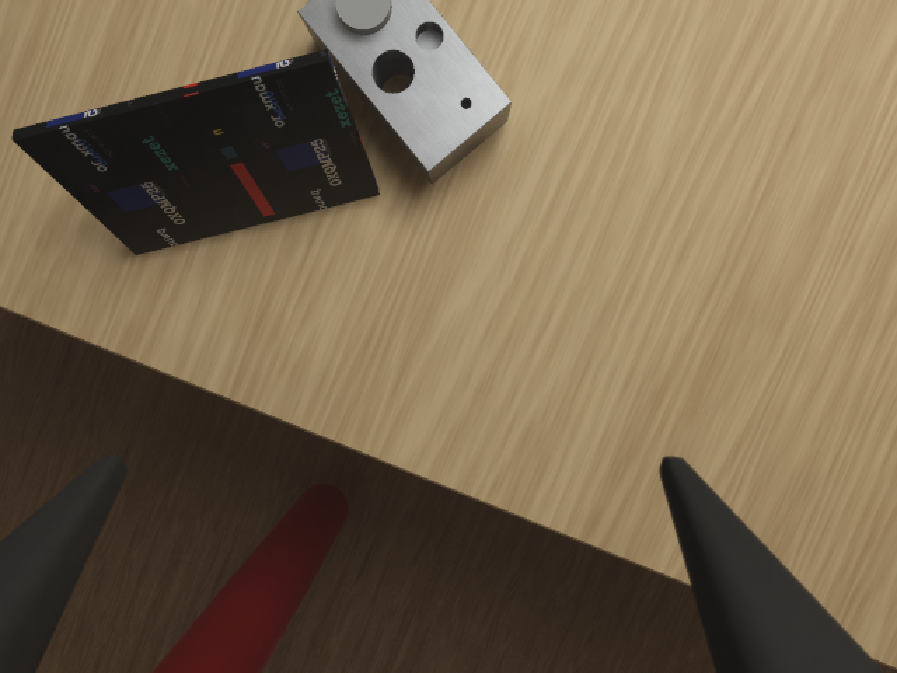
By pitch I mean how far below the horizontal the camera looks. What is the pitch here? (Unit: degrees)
86°
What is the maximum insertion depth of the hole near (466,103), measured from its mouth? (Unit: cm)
1.1 cm
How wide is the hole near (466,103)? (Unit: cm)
0.7 cm
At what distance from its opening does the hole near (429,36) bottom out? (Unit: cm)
1.1 cm
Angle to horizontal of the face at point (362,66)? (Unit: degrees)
0°
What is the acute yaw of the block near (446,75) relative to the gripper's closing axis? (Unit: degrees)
51°
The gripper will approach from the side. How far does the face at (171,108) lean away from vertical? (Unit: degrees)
30°
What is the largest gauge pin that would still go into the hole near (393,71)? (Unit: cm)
2.6 cm
